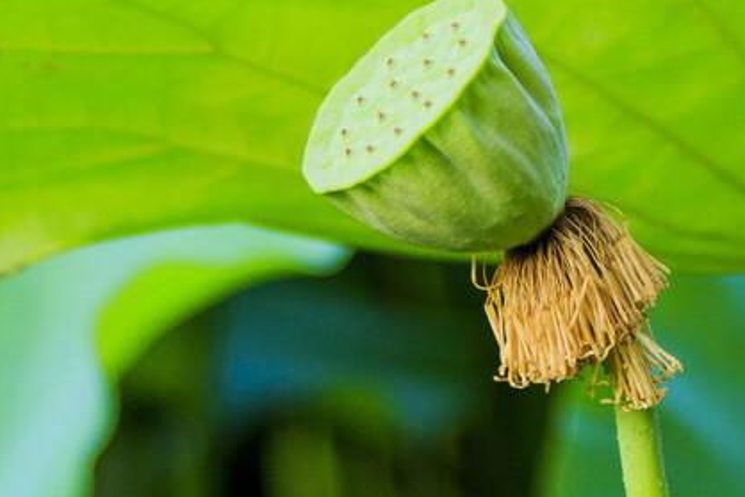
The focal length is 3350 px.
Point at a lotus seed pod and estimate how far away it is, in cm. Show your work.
Position in the image: (446, 130)
Opposite edges: (348, 214), (533, 54)
Size in the image = sqrt((533 - 348)^2 + (214 - 54)^2) = 245 px
Real size: about 6.1 cm
Distance from the camera = focal length * real size / size in the image = 3350 * 6.1 / 245 = 83.4 cm
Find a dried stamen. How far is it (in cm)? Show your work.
Position in the image: (580, 309)
Opposite edges: (530, 241), (649, 407)
Size in the image = sqrt((649 - 530)^2 + (407 - 241)^2) = 204 px
Real size: about 5.2 cm
Distance from the camera = focal length * real size / size in the image = 3350 * 5.2 / 204 = 85.4 cm
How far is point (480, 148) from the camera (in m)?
0.822
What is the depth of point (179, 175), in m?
1.085
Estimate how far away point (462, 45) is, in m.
0.827
